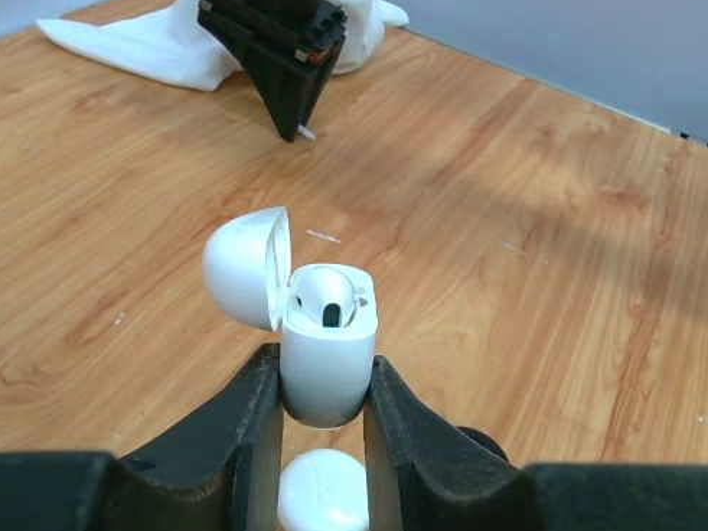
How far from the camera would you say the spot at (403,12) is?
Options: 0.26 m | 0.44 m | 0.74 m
0.74 m
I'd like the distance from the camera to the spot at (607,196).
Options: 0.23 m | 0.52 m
0.52 m
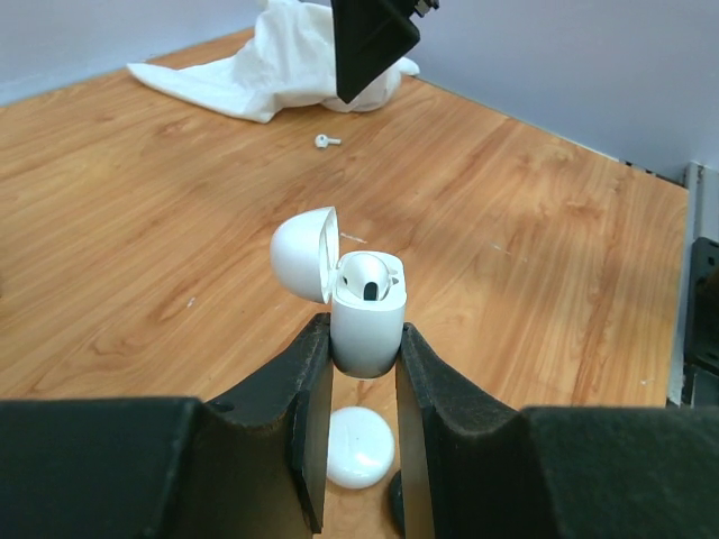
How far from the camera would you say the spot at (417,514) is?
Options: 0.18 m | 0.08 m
0.08 m
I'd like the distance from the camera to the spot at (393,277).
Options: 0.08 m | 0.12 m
0.12 m
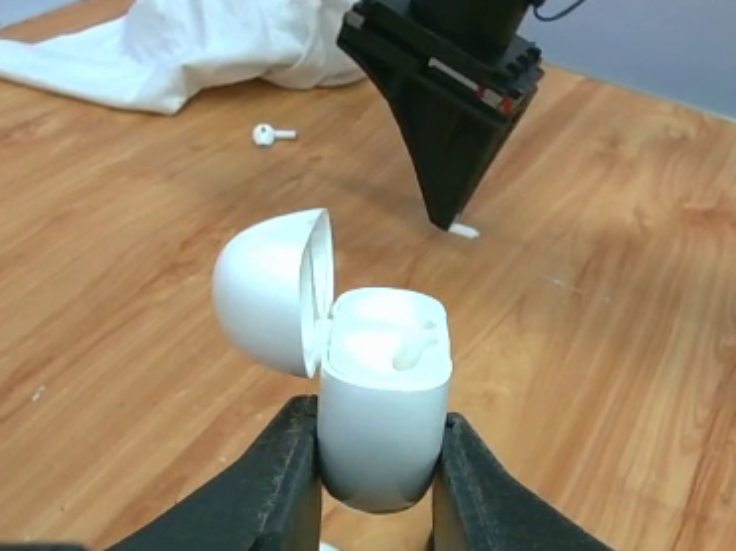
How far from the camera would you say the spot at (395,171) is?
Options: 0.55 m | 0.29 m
0.55 m
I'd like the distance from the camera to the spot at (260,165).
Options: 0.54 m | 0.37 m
0.54 m
